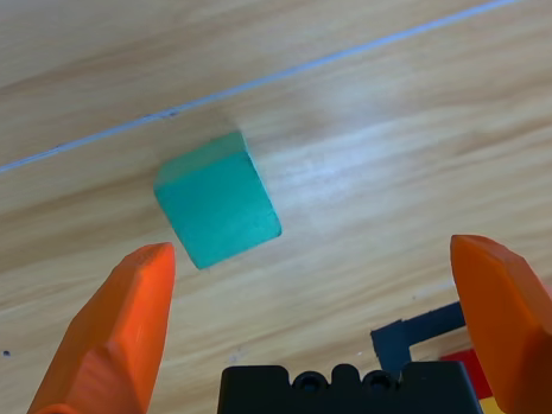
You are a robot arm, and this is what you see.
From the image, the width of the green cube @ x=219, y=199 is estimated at 4 cm.
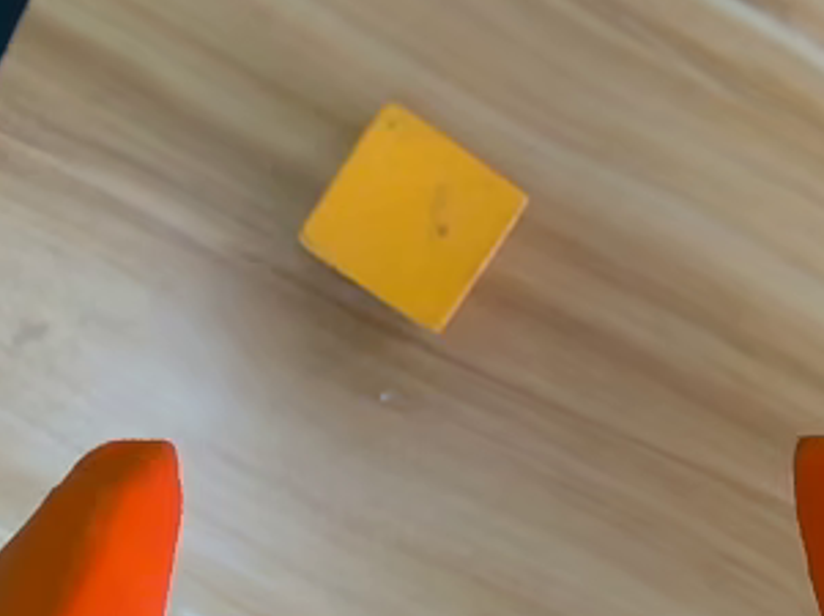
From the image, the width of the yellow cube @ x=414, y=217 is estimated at 4 cm.
